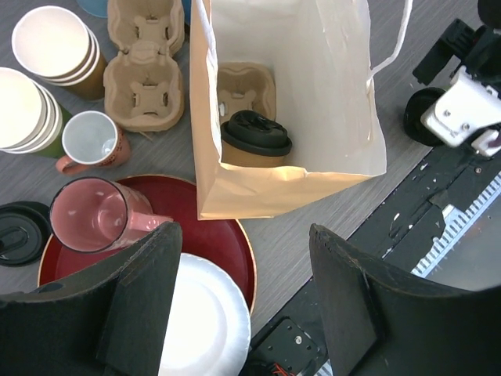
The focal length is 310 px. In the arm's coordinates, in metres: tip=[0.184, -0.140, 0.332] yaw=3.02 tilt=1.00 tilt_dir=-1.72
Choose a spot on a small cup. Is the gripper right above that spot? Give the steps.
Small cup: pixel (95, 142)
Going straight down, the gripper lands at: (236, 228)
Error right in the image ≈ -0.201 m
Error up in the image ≈ 0.120 m
Image right, in the arm's axes = (cos(yaw), sin(yaw)) = (cos(3.02), sin(3.02)) = (-0.993, 0.121)
Image up, in the arm's axes = (-sin(yaw), cos(yaw)) = (-0.121, -0.993)
Move = error right · image right + error up · image up = -0.201 · (-0.993, 0.121) + 0.120 · (-0.121, -0.993) = (0.185, -0.143) m
Goal = tip + move = (0.184, -0.140) + (0.185, -0.143) = (0.369, -0.283) m
Length of the move = √(0.185² + (-0.143)²) = 0.234 m
Lined up (within 0.02 m)? 0.234 ≥ 0.02, so no
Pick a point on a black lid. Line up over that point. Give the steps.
Black lid: pixel (253, 133)
Going straight down, the gripper lands at: (236, 228)
Error right in the image ≈ 0.017 m
Error up in the image ≈ 0.105 m
Image right, in the arm's axes = (cos(yaw), sin(yaw)) = (cos(3.02), sin(3.02)) = (-0.993, 0.121)
Image up, in the arm's axes = (-sin(yaw), cos(yaw)) = (-0.121, -0.993)
Move = error right · image right + error up · image up = 0.017 · (-0.993, 0.121) + 0.105 · (-0.121, -0.993) = (-0.030, -0.102) m
Goal = tip + move = (0.184, -0.140) + (-0.030, -0.102) = (0.154, -0.242) m
Length of the move = √((-0.030)² + (-0.102)²) = 0.106 m
Lined up before moving (within 0.02 m)? 0.106 ≥ 0.02, so no
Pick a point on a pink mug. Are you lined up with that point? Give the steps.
Pink mug: pixel (98, 215)
Going straight down, the gripper lands at: (236, 228)
Error right in the image ≈ -0.202 m
Error up in the image ≈ 0.019 m
Image right, in the arm's axes = (cos(yaw), sin(yaw)) = (cos(3.02), sin(3.02)) = (-0.993, 0.121)
Image up, in the arm's axes = (-sin(yaw), cos(yaw)) = (-0.121, -0.993)
Move = error right · image right + error up · image up = -0.202 · (-0.993, 0.121) + 0.019 · (-0.121, -0.993) = (0.198, -0.043) m
Goal = tip + move = (0.184, -0.140) + (0.198, -0.043) = (0.382, -0.183) m
Length of the move = √(0.198² + (-0.043)²) = 0.203 m
Lined up (within 0.02 m)? 0.203 ≥ 0.02, so no
